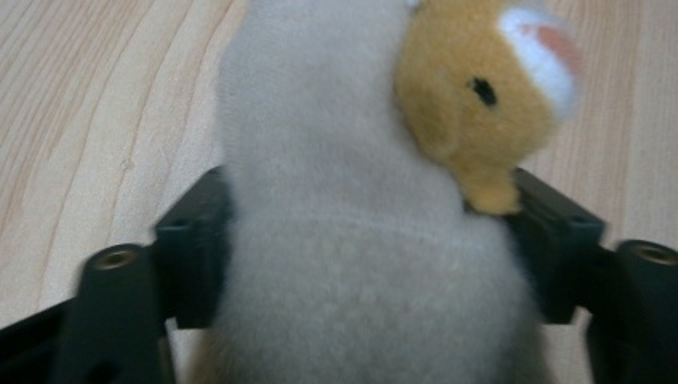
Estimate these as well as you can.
(1) Of the two, the spot at pixel (398, 245) and the spot at pixel (51, 284), which is closest to the camera? Reply in plain English.
Solution: The spot at pixel (398, 245) is the nearer one.
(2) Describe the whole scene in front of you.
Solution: A soft grey plush item sits between two dark gripper fingers, over a pale surface with a wood grain. A small tan plush animal head with a white muzzle, a pinkish nose and a dark eye is at its upper right. The closer parts of the picture are a little blurry.
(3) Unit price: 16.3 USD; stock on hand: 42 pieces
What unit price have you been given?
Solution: 16.3 USD
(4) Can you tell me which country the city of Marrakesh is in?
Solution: Marrakesh is in Morocco.
(5) Tell me how far into the scene the spot at (352, 240) sits, measured from the camera. Answer in metres. Reply in plain English.
Solution: It's 0.072 metres away.
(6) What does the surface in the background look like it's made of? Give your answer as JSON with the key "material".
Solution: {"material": "wood"}
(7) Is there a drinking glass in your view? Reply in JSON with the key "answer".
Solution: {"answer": "no"}
